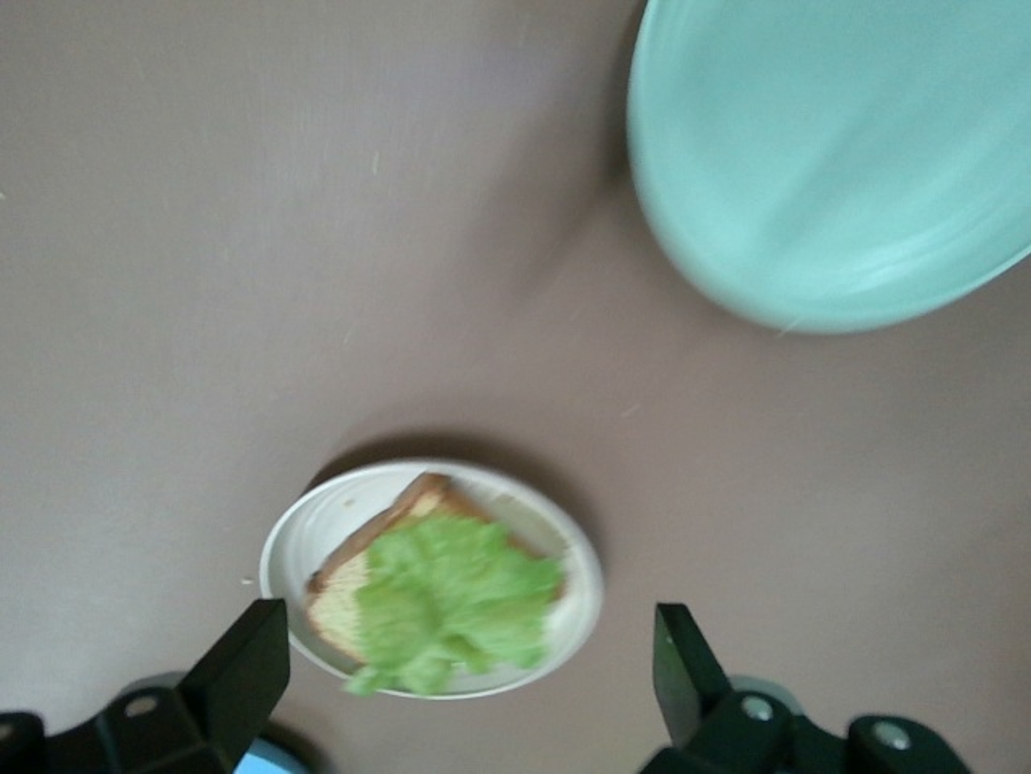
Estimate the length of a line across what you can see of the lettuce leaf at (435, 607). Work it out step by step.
Actual size ≈ 11.0 cm
Endpoints: (356, 599), (545, 618)
Apparent size = √((545 - 356)² + (618 - 599)²) = 190 px
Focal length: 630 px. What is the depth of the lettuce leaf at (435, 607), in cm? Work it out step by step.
Depth = focal length × actual size / apparent size = 630 × 11.0 / 190 = 36.5 cm
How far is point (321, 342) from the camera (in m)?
0.316
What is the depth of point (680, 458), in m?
0.349
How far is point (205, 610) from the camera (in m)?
0.421
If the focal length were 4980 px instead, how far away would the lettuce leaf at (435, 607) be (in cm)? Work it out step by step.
Depth = focal length × actual size / apparent size = 4980 × 11.0 / 190 = 288.3 cm
